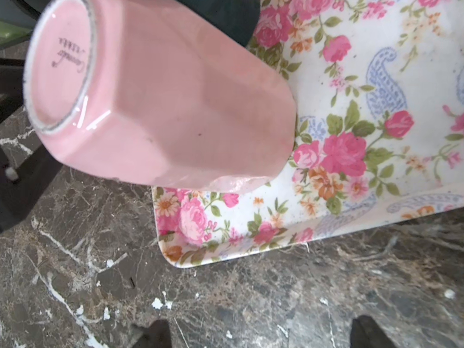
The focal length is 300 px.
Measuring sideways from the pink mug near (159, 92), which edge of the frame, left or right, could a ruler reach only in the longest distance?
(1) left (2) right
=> (2)
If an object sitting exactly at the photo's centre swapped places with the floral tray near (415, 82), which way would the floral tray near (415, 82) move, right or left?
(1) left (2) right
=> (1)
